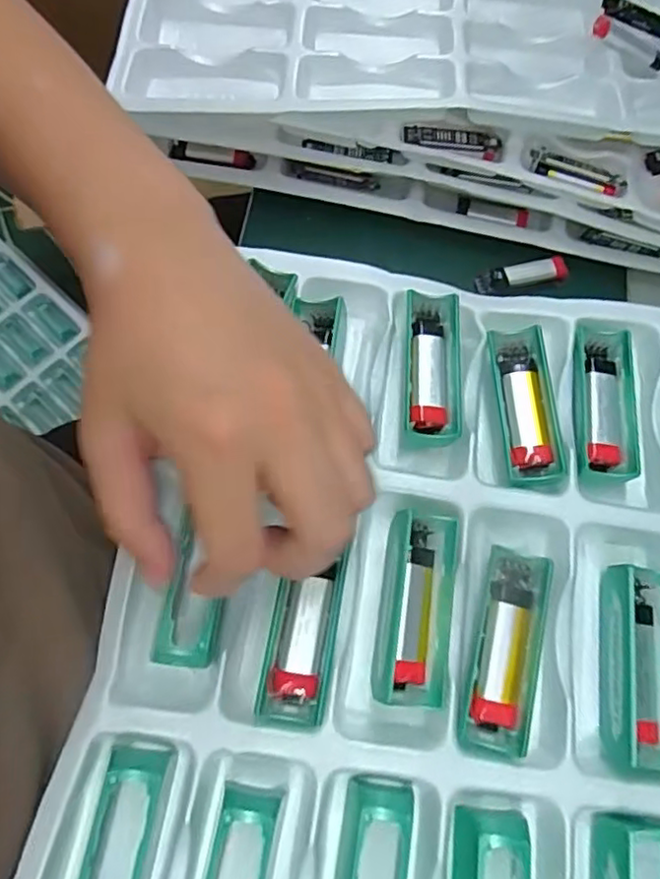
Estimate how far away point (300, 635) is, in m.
0.27
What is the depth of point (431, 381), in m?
0.32
